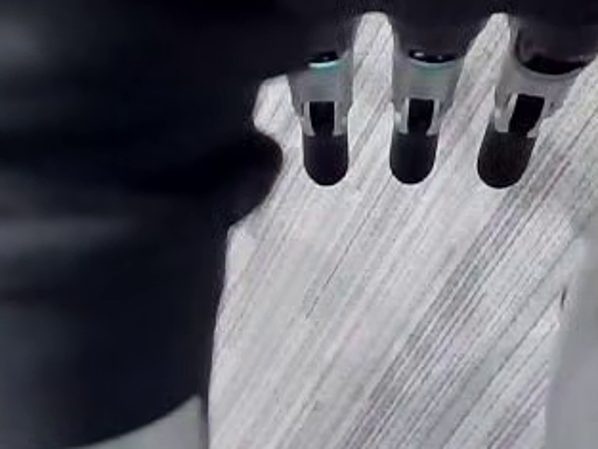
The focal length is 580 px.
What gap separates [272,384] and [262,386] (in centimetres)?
1.5

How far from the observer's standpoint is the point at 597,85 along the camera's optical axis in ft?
1.701

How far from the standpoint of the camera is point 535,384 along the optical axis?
556 millimetres

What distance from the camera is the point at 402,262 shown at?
0.631 m

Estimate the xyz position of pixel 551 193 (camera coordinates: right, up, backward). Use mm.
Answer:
(239, 28, -546)

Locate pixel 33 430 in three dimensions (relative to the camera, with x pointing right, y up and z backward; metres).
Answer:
(-0.028, -0.022, -0.061)

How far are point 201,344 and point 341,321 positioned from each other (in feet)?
1.991

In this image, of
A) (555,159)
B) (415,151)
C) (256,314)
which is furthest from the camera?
(256,314)

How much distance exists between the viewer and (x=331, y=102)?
0.166m

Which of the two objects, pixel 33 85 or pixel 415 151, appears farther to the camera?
pixel 415 151

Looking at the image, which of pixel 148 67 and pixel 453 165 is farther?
pixel 453 165

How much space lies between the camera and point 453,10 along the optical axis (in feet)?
0.267

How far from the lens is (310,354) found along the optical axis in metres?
0.682

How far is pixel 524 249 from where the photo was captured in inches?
22.19

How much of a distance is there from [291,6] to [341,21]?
0.011 meters

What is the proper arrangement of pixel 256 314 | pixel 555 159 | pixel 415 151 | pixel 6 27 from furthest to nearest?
pixel 256 314
pixel 555 159
pixel 415 151
pixel 6 27

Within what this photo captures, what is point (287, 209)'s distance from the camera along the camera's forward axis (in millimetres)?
698

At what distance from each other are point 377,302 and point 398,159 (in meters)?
0.459

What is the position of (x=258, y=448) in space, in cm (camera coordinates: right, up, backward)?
(-5.2, -28.6, -71.2)

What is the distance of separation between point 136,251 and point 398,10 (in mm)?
46

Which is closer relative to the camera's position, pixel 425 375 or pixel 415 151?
pixel 415 151

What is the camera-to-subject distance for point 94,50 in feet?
0.163

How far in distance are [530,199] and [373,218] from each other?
0.544ft
